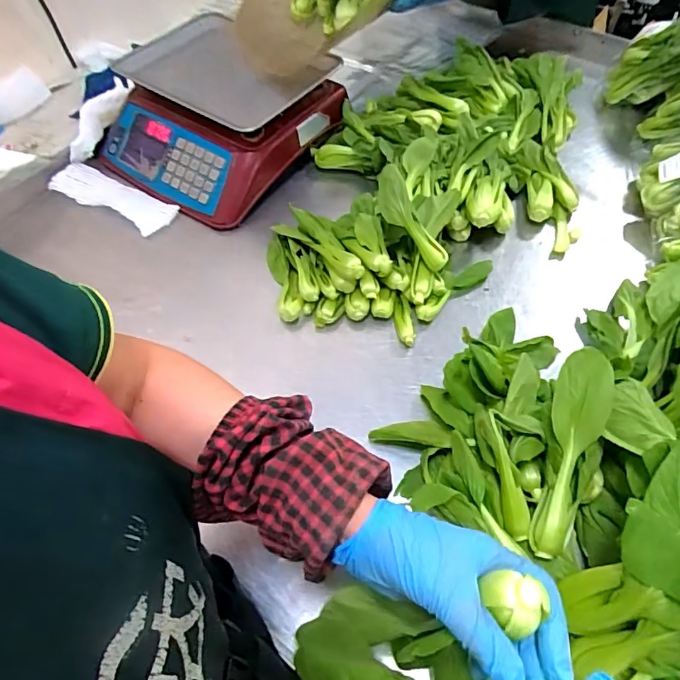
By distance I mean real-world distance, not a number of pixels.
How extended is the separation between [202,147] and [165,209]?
11.5 centimetres

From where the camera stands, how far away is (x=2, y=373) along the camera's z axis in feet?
0.730

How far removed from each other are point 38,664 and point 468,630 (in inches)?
8.45

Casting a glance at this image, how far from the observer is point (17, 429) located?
8.82 inches

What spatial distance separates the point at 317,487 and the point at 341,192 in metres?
0.641

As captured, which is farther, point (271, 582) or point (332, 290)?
point (332, 290)

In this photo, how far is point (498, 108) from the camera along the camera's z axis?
0.852m

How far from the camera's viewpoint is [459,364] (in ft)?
1.821

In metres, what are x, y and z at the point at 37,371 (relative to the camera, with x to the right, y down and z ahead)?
(-0.138, 0.015, 0.238)

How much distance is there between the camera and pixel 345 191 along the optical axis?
0.878m

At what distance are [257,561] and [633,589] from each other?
1.161 ft

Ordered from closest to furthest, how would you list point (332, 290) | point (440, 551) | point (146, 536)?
point (146, 536)
point (440, 551)
point (332, 290)

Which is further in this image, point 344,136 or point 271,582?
point 344,136

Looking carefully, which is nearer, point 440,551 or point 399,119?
point 440,551

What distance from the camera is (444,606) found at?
29.2cm

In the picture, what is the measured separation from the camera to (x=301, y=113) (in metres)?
0.850

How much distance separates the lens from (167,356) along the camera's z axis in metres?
0.408

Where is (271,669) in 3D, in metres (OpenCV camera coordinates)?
(-0.055, 0.265, 0.401)

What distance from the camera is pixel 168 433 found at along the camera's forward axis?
38.0cm

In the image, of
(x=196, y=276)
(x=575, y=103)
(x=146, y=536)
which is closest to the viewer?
(x=146, y=536)

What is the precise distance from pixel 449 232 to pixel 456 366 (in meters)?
0.279

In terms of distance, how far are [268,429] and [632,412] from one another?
0.350m

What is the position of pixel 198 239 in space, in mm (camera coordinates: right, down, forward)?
(-222, -158, 814)
